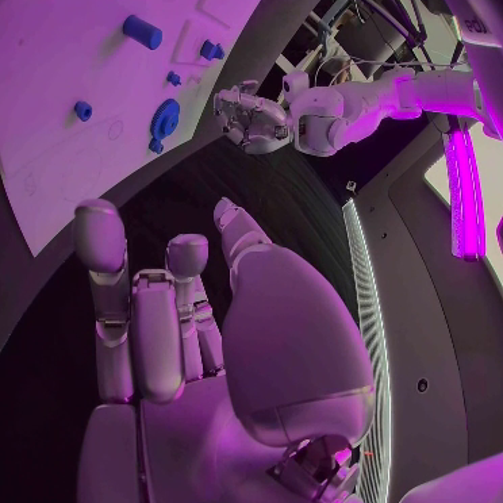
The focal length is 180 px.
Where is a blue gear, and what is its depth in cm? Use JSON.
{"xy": [166, 119], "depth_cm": 23.7}
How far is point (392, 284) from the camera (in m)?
1.200
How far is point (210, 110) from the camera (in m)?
0.397
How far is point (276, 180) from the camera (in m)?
1.405
